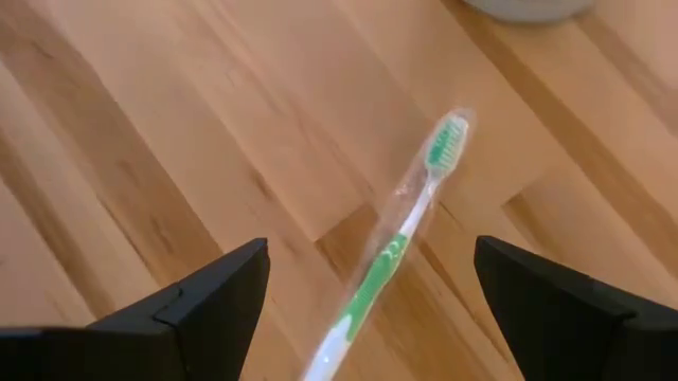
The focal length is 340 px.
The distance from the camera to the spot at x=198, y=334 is 6.4cm.
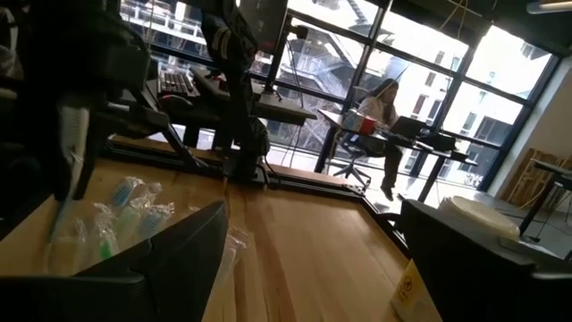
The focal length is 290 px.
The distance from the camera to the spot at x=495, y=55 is 407.9cm.
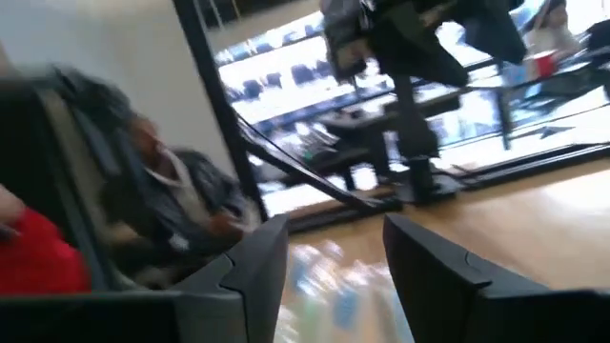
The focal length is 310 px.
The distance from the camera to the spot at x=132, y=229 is 70.2cm.
